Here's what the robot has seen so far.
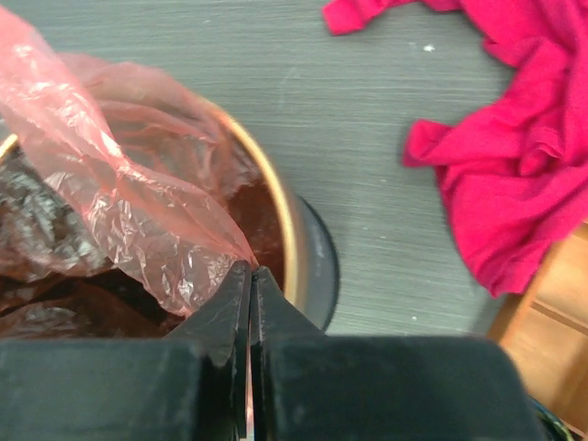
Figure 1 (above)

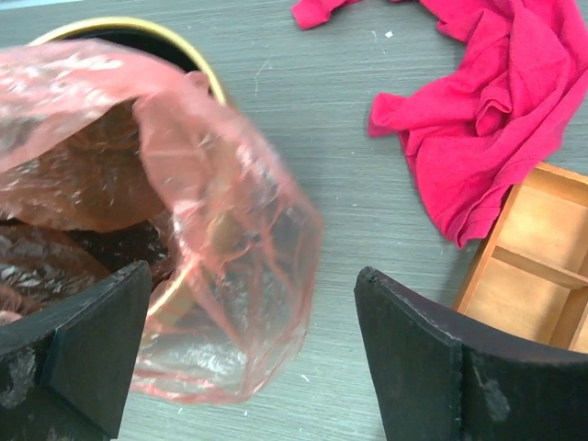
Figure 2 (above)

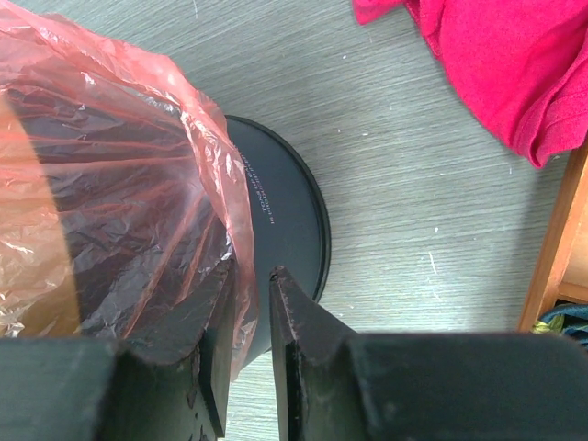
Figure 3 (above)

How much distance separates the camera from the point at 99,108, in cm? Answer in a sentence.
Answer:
It's about 13.9 centimetres away.
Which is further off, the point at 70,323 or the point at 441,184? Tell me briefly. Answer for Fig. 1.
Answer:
Probably the point at 441,184.
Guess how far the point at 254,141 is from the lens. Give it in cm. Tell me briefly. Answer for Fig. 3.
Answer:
30.2 centimetres.
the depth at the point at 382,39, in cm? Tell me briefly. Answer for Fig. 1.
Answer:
Maybe 48.3 centimetres.
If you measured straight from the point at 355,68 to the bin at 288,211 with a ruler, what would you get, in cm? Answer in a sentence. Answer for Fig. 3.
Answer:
My estimate is 13.0 centimetres.
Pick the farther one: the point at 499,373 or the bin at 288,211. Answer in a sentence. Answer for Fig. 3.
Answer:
The bin at 288,211 is farther.
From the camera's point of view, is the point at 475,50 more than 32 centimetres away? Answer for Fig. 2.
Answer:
Yes.
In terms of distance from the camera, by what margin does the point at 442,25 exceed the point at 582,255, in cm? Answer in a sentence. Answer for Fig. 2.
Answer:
The point at 442,25 sits 8.1 centimetres further back.
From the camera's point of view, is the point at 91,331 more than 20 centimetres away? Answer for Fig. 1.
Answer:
Yes.
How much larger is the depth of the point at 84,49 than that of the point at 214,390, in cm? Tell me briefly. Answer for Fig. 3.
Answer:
Something like 5.3 centimetres.
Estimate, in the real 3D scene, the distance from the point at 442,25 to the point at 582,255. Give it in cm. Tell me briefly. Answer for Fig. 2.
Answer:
29.6 centimetres
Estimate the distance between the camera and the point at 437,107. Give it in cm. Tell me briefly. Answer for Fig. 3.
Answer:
30.0 centimetres.
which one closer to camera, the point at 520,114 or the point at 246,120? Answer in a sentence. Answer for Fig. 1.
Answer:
The point at 520,114 is closest.
